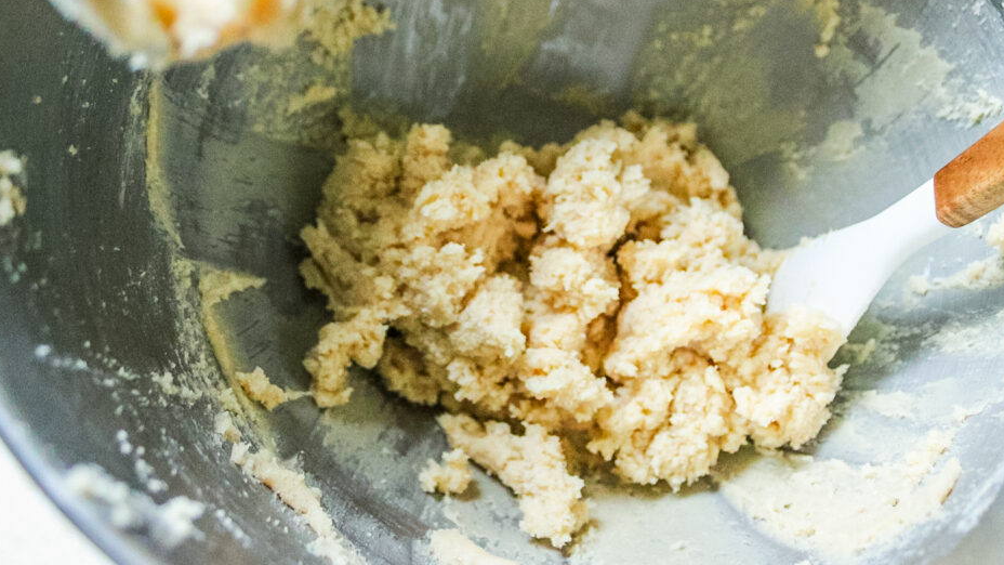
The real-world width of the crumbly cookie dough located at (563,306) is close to thirteen centimetres.
